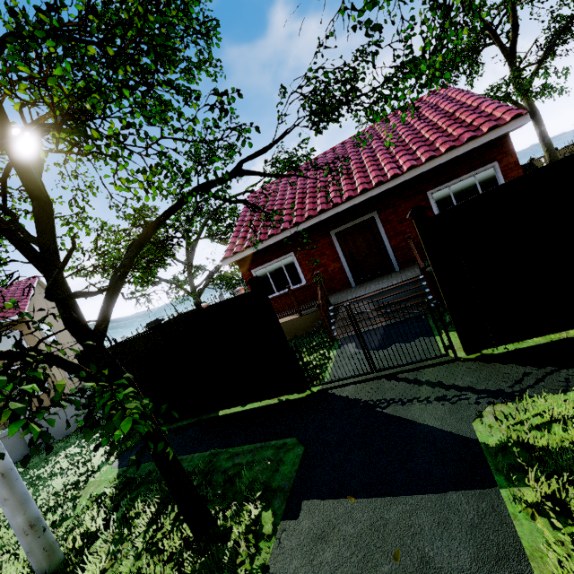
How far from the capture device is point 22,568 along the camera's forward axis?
4.48 meters

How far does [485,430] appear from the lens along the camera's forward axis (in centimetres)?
333

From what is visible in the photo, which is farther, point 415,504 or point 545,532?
point 415,504

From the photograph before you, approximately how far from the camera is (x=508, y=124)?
784 centimetres

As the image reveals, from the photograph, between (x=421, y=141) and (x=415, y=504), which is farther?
(x=421, y=141)

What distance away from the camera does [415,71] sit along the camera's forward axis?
301 cm

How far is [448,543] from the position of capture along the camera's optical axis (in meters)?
2.45

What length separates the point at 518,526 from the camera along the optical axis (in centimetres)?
235

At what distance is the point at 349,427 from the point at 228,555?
2.17 metres

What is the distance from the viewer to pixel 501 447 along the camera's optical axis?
10.0 ft

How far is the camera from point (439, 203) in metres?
9.33

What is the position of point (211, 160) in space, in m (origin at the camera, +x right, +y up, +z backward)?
(-6.84, 11.46, -25.91)

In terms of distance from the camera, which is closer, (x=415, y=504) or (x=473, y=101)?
(x=415, y=504)

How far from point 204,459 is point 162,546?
1.64 metres

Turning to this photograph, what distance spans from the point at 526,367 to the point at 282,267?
8535mm

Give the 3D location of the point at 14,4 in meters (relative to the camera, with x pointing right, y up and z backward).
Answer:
(-2.77, 2.88, -2.93)

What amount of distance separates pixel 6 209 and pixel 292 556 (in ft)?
17.1

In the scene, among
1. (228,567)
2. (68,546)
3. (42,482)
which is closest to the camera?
(228,567)

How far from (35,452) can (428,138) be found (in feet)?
38.2

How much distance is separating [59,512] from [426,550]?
6.74 m

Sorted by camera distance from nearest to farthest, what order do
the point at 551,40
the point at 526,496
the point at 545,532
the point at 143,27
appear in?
the point at 545,532, the point at 526,496, the point at 143,27, the point at 551,40

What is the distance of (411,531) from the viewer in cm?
265

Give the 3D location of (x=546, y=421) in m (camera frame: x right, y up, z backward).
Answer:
(2.81, -1.45, -3.10)
